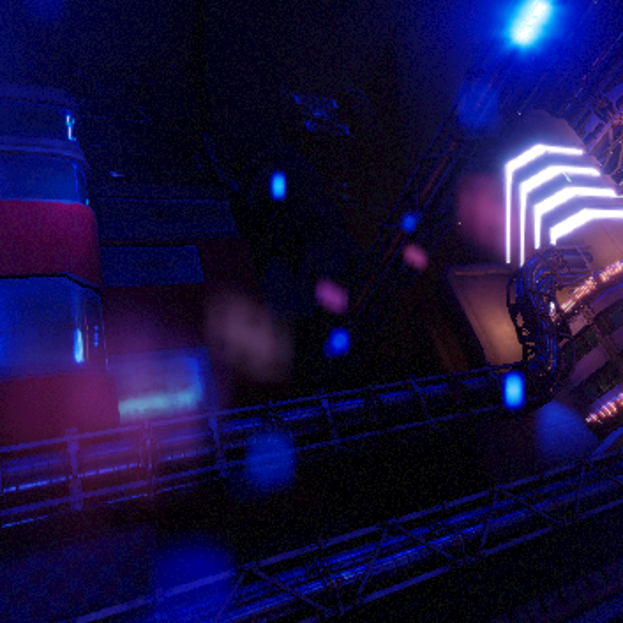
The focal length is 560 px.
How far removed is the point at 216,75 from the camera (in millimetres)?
62451

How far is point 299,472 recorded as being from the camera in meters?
34.4

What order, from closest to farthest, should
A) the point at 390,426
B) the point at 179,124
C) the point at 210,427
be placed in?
the point at 210,427
the point at 390,426
the point at 179,124

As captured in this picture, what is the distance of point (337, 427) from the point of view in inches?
1031

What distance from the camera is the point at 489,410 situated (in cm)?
2841

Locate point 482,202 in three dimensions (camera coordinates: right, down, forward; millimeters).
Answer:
(15693, -10034, 49223)

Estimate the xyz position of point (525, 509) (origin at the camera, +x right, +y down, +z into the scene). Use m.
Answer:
(8.51, 7.73, 21.96)

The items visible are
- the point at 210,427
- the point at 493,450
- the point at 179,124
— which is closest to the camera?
the point at 210,427

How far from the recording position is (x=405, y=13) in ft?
232

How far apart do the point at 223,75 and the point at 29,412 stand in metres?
48.9

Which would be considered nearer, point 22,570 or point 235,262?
point 22,570

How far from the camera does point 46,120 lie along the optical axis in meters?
34.6

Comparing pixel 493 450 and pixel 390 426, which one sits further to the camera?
pixel 493 450

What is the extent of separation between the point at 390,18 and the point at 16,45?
42907 millimetres

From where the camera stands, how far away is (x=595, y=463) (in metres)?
25.8

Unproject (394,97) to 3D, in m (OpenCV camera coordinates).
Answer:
(11.26, -28.59, 72.59)

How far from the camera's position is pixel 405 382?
2788 cm

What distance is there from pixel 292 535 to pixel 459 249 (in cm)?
4152

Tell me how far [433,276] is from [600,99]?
1058 inches

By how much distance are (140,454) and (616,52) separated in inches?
2154

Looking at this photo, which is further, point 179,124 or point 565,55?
point 179,124

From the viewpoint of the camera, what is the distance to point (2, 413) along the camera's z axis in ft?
79.1

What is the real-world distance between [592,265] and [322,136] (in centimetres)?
4077
